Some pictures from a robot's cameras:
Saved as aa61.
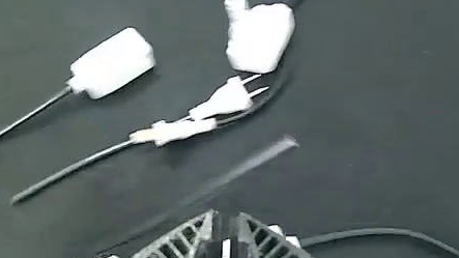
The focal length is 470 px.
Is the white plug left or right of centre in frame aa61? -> left
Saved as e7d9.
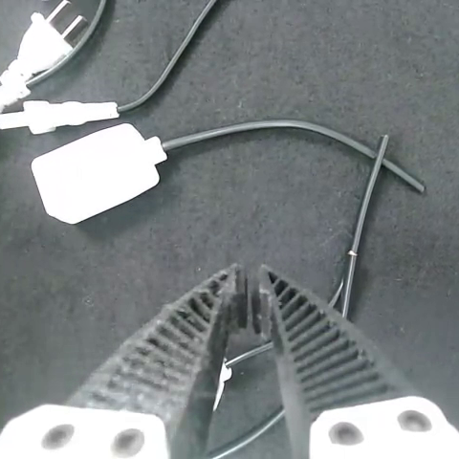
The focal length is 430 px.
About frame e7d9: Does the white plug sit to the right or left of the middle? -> left
